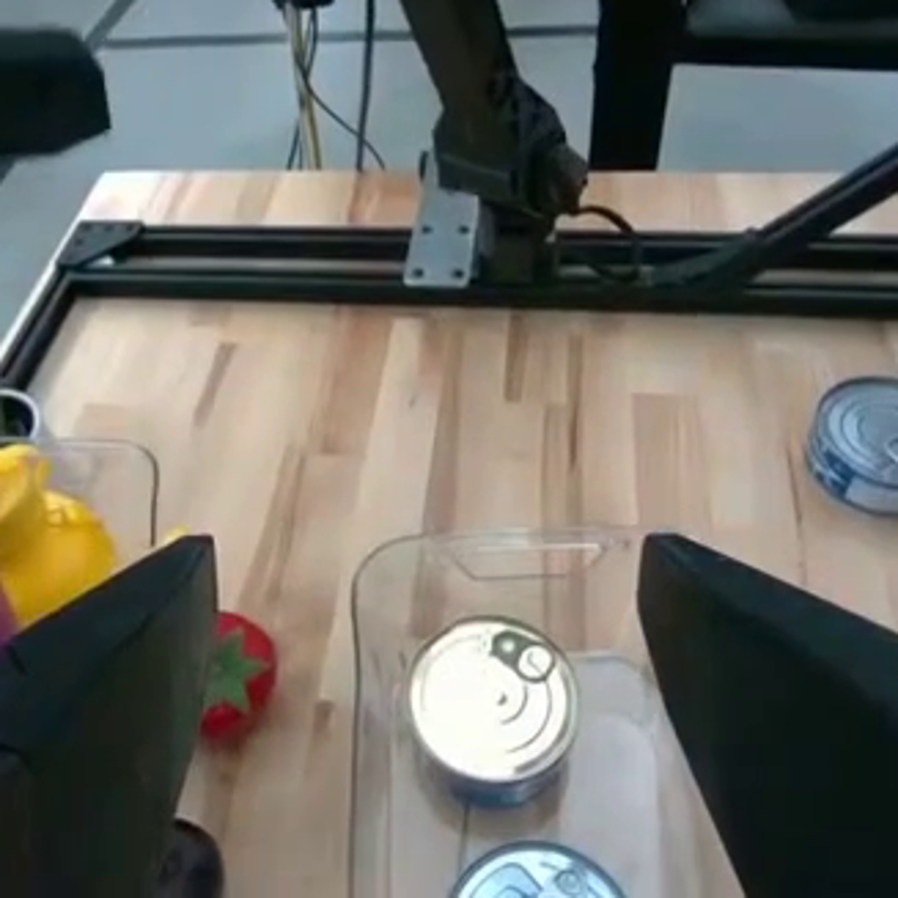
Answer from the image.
Between the claim that the can at (490, 679) is further left than the red tomato at (245, 663) and the claim that the red tomato at (245, 663) is further left than the can at (490, 679), which is mistaken, the second claim or the first claim?
=> The first claim
Would you be wrong to say the yellow bottle at (50, 545) is in neither the centre nor the right of the picture?
=> No
Suppose I rotate this shot 90° clockwise to make it portrait. Will the yellow bottle at (50, 545) sit higher or lower in the frame than the red tomato at (245, 663)?
=> Higher
